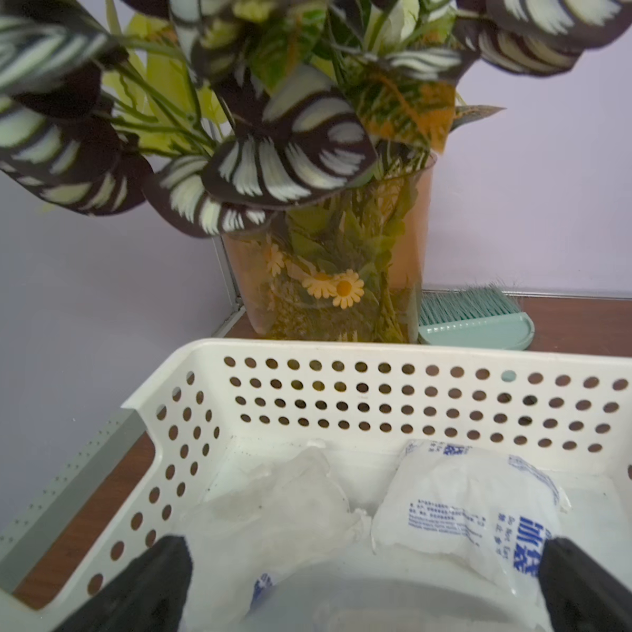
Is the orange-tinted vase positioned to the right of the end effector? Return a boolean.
True
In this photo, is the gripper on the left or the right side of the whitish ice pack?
left
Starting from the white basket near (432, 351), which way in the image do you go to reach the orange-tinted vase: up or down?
up
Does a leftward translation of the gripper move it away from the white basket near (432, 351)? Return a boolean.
True
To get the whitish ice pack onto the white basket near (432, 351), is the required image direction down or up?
up
